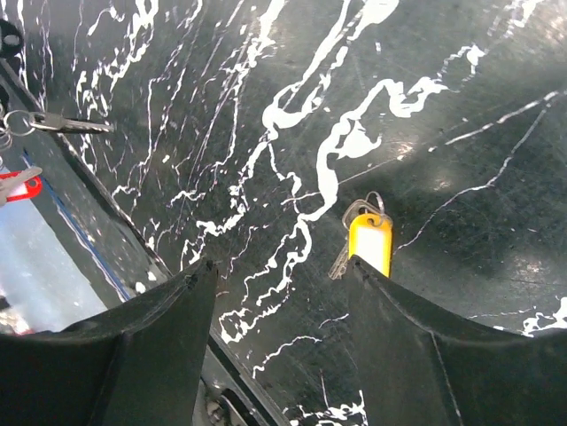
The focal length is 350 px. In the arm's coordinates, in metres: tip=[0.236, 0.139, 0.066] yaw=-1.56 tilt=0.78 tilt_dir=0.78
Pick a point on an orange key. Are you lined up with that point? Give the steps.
Orange key: pixel (369, 244)
Where the gripper would land, going straight down: (338, 225)
Offset right in the picture ≈ 0.021 m
Offset up in the picture ≈ -0.004 m
Picture right, in the arm's axes = (cos(yaw), sin(yaw)) = (cos(-1.56), sin(-1.56)) = (0.011, -1.000)
Picture up, in the arm's axes = (-sin(yaw), cos(yaw)) = (1.000, 0.011)
Move = offset right × picture right + offset up × picture up = 0.021 × (0.011, -1.000) + (-0.004) × (1.000, 0.011) = (-0.004, -0.021) m
Goal = tip + move = (0.236, 0.139) + (-0.004, -0.021) = (0.232, 0.118) m
Distance to move = √((-0.004)² + (-0.021)²) = 0.021 m
Lined up (within 0.02 m)? 0.021 ≥ 0.02, so no
